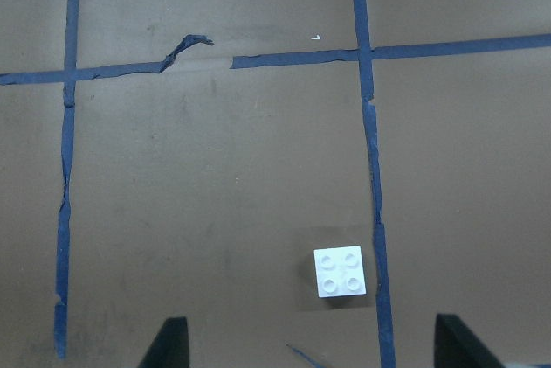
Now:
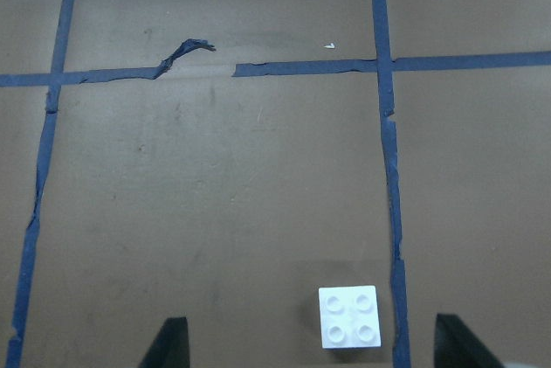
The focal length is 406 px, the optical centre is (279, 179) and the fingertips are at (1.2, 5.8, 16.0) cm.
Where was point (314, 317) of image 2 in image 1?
[311, 273]
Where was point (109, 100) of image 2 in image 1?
[121, 94]
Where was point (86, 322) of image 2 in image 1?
[120, 287]
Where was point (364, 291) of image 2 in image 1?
[351, 250]
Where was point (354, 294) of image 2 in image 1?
[343, 253]
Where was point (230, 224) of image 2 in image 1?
[237, 199]
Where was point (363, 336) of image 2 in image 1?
[351, 287]
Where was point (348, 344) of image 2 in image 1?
[340, 293]
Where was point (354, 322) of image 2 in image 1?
[344, 275]
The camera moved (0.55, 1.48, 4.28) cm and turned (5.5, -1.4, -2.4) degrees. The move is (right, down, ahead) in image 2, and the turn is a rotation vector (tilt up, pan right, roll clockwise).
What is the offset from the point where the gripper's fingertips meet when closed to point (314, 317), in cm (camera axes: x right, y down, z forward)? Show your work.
In image 1: (311, 273)
Lens distortion: small
With the camera's turn undone = (311, 273) rotated by (-5.5, 1.4, 2.4) degrees = (317, 317)
Disparity in x = 317 − 314 = 3 px, too small to triangulate
Depth ≈ 24.4 cm
Right of the camera = (x − centre x) × depth ÷ focal length = (314 − 279) × 24.4 ÷ 406 = 2.1 cm
Down from the camera = (y − centre y) × depth ÷ focal length = (317 − 179) × 24.4 ÷ 406 = 8.3 cm
From the fingertips = (right, down, depth) − fingertips = (2.1, 8.3, 24.4) − (1.2, 5.8, 16.0) = (0.9, 2.5, 8.4) cm
Between the fingers? no
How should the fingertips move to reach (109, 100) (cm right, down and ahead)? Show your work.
In image 1: (121, 94)
Lens distortion: small
With the camera's turn undone = (121, 94) rotated by (-5.5, 1.4, 2.4) degrees = (138, 128)
Disparity in x = 138 − 109 = 29 px
Pixels from centre = 138 − 279 = -141 px
Depth = (focal length × move right − pixels from centre × move ahead) ÷ disparity = (406 × 0.55 − (-141) × 4.28) ÷ 29 = (223.3 − (-603.48)) ÷ 29 = 826.78 ÷ 29 = 28.5 cm
Right of the camera = (x − centre x) × depth ÷ focal length = (109 − 279) × 28.5 ÷ 406 = -11.9 cm
Down from the camera = (y − centre y) × depth ÷ focal length = (100 − 179) × 28.5 ÷ 406 = -5.5 cm
From the fingertips = (right, down, depth) − fingertips = (-11.9, -5.5, 28.5) − (1.2, 5.8, 16.0) = (-13.1, -11.3, 12.5) cm
Between the fingers? no
